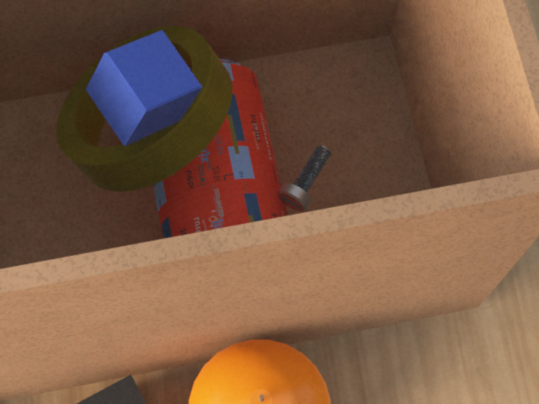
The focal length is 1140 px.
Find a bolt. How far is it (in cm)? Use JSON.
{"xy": [305, 180], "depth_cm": 65.1}
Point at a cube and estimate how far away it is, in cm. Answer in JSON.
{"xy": [143, 87], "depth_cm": 54.6}
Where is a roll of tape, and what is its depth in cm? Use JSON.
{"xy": [157, 146], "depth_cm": 58.9}
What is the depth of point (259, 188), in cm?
64.3
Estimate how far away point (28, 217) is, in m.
0.704
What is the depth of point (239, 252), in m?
0.480
